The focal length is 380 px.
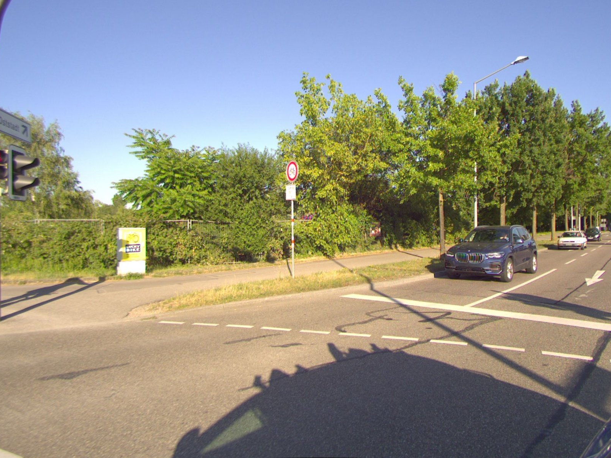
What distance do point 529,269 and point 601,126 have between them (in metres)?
30.7

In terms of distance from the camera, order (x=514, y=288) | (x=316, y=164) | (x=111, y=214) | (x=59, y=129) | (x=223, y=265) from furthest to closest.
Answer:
(x=59, y=129), (x=316, y=164), (x=111, y=214), (x=223, y=265), (x=514, y=288)

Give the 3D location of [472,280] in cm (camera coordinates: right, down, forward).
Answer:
(514, 153, 1147)

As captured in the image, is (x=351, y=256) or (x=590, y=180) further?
(x=590, y=180)

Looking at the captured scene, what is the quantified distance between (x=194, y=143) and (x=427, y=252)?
45.7 feet

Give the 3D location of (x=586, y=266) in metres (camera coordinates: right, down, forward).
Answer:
(11.09, 1.42, 14.46)

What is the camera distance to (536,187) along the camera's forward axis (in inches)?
1148

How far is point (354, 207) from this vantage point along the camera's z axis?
835 inches

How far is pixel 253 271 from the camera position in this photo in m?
13.6

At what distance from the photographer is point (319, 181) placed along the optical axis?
59.0 ft

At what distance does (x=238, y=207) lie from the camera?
17334 millimetres

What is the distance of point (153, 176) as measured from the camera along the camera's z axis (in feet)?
55.7

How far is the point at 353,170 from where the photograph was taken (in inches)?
776

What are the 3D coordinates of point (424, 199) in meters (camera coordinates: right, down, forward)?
(7.86, -1.86, 24.73)

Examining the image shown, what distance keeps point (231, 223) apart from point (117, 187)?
5.13 m

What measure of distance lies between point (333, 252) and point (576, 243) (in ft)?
68.8

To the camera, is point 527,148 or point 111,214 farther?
point 527,148

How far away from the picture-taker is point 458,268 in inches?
471

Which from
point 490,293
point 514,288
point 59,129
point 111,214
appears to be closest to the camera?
point 490,293

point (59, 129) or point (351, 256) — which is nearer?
point (351, 256)

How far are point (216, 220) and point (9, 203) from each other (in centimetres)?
2936

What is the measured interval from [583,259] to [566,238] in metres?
12.3

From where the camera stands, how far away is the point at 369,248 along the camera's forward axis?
2180 centimetres
